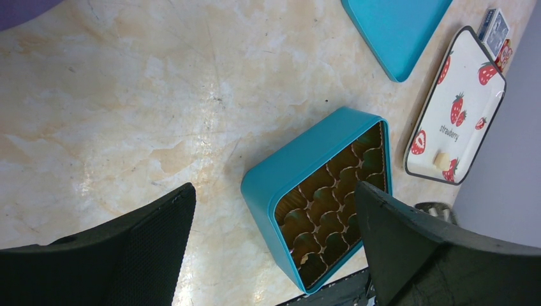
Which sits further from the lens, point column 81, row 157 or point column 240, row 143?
Point column 240, row 143.

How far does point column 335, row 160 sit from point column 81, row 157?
24 centimeters.

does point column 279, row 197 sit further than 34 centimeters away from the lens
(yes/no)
No.

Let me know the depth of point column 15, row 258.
5 centimeters.

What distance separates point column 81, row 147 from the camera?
21 centimeters.

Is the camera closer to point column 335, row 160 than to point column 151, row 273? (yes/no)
No.

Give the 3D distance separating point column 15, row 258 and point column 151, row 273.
6 centimeters.

